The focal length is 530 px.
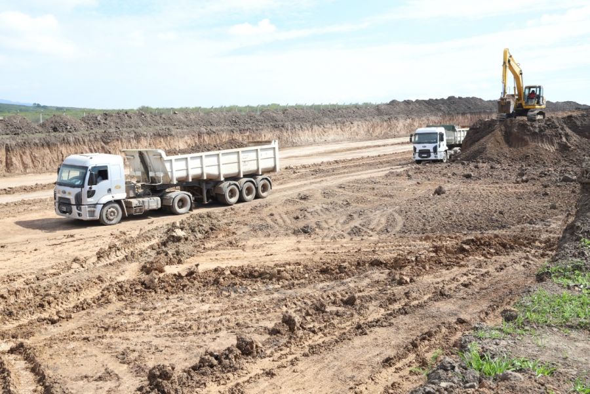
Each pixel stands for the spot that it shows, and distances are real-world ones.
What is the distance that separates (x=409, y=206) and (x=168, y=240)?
8.79m

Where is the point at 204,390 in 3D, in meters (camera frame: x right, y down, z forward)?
(-1.23, 2.65, 7.31)

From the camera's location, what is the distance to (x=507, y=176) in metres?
25.5

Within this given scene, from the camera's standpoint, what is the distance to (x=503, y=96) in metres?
36.2

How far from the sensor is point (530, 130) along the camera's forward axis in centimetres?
3127

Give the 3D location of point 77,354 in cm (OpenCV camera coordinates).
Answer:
(-356, 258, 872)

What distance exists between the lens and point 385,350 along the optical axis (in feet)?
27.1

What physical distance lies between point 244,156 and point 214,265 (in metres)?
8.66

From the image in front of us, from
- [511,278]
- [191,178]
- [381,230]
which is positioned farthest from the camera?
[191,178]

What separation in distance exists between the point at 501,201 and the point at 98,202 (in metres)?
14.3

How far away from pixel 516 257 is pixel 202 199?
12.0 metres

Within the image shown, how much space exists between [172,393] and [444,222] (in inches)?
471

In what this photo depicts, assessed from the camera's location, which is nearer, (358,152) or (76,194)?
(76,194)

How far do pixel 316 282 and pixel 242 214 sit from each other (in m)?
7.89

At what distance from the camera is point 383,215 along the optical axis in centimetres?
1844

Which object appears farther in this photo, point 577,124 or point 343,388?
point 577,124

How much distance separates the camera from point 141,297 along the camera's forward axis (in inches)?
449

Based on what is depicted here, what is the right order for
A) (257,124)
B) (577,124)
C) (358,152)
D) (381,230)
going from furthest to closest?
(257,124) → (358,152) → (577,124) → (381,230)

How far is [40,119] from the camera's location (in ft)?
129

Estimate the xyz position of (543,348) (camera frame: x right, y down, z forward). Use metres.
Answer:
(3.14, 1.91, 6.74)

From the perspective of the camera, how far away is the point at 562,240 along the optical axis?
11.4 m

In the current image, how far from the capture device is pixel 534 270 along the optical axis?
11.8 m

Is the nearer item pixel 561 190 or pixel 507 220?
pixel 507 220
